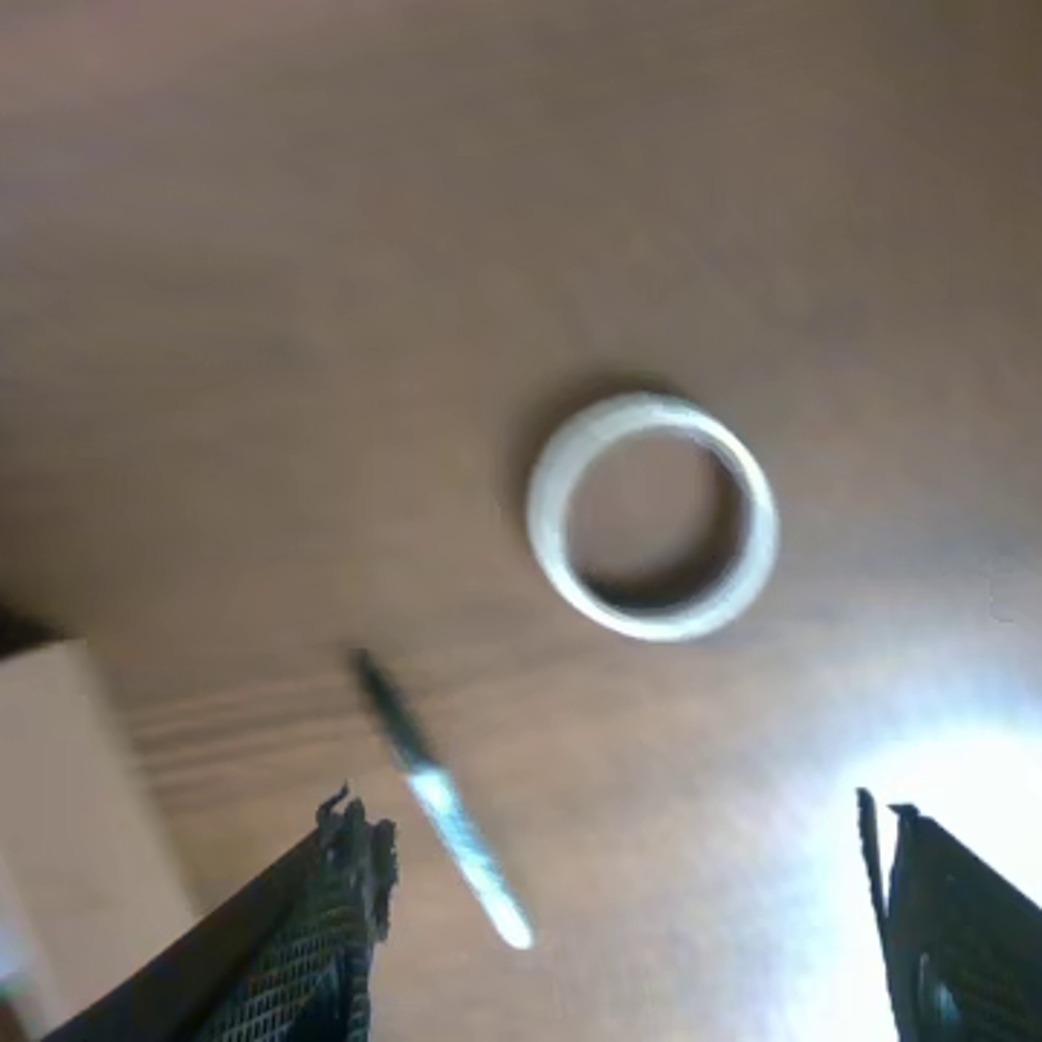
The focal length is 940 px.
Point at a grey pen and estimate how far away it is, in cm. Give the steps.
Position in the image: (426, 780)
Opposite edges: (359, 653), (521, 947)
Span in the image = sqrt((521 - 359)^2 + (947 - 653)^2) = 336 px
Real span: about 14.1 cm
Depth = focal length * real span / span in the image = 940 * 14.1 / 336 = 39.4 cm
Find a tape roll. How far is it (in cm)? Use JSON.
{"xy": [626, 418], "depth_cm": 36.7}
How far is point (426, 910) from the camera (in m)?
0.395
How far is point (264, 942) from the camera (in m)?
0.067
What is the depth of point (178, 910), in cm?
37.8
